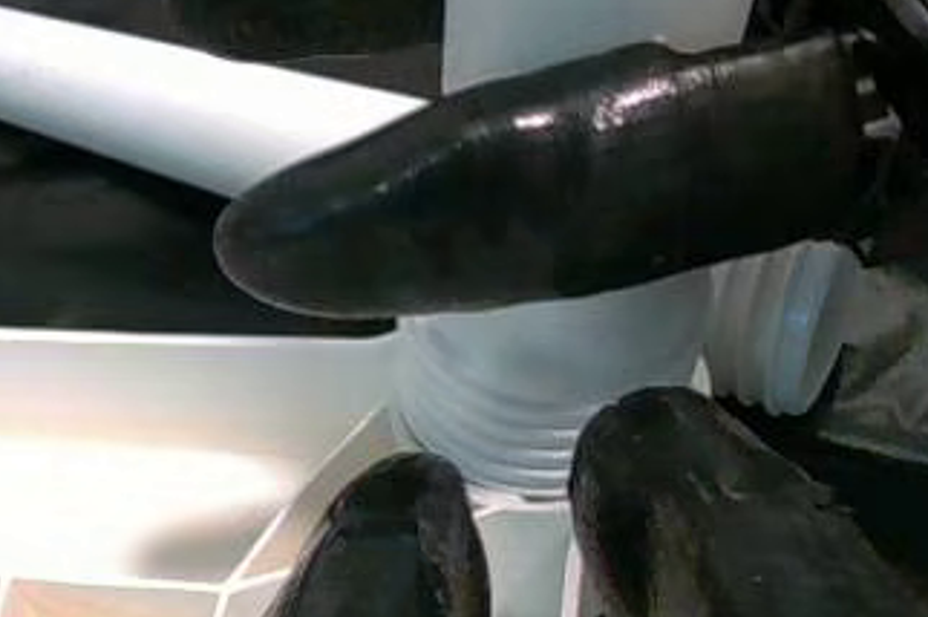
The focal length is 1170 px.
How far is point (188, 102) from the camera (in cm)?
28.3
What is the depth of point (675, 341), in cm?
17.1
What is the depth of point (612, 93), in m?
0.125
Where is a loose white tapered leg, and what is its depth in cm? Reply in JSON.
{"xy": [12, 82], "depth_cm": 30.8}
